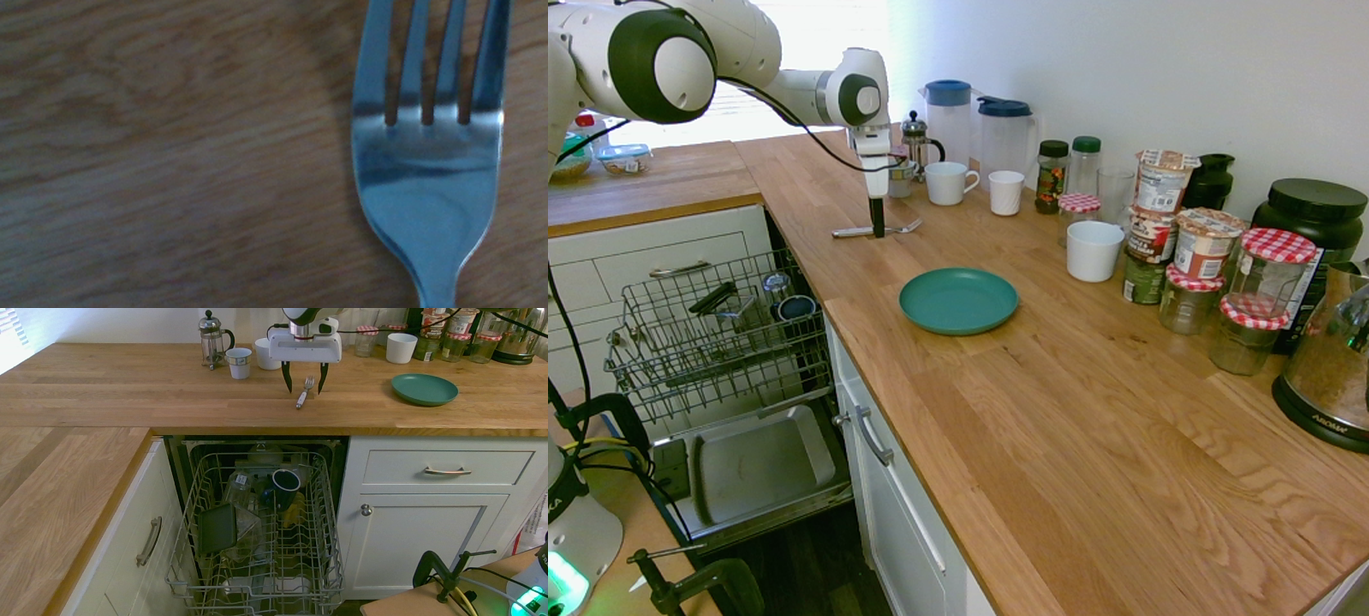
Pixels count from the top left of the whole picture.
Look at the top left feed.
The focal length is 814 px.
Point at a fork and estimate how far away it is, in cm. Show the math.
Location: (432, 168)
Opposite edges: (352, 153), (499, 165)
Apparent size = sqrt((499 - 352)^2 + (165 - 153)^2) = 147 px
Real size: about 2.7 cm
Distance = focal length * real size / apparent size = 814 * 2.7 / 147 = 15.0 cm
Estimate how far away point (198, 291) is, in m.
0.149
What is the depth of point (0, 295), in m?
0.146
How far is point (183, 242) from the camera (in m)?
0.149
